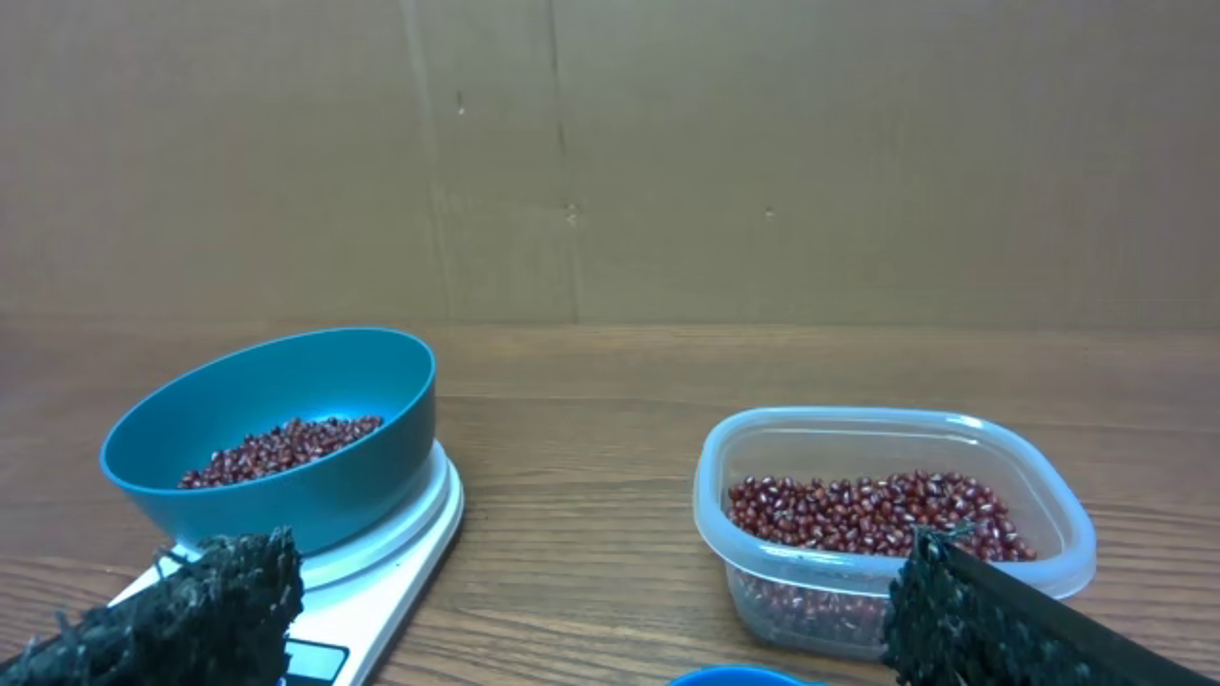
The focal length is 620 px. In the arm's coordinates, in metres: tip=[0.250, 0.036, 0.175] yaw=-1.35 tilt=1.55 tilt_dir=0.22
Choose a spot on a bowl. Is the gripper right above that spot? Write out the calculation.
Bowl: pixel (340, 372)
Spot straight below the gripper: below the picture
Error right in the picture: about -0.187 m
Error up in the picture: about 0.291 m
Picture right, in the arm's axes = (cos(yaw), sin(yaw)) = (cos(-1.35), sin(-1.35)) = (0.219, -0.976)
Picture up, in the arm's axes = (-sin(yaw), cos(yaw)) = (0.976, 0.219)
Move = error right * picture right + error up * picture up = -0.187 * (0.219, -0.976) + 0.291 * (0.976, 0.219) = (0.243, 0.246) m
New position = tip + move = (0.250, 0.036) + (0.243, 0.246) = (0.493, 0.282) m
Distance to move = sqrt(0.243^2 + 0.246^2) = 0.346 m
Lined up (within 0.02 m)? 0.346 >= 0.02, so no
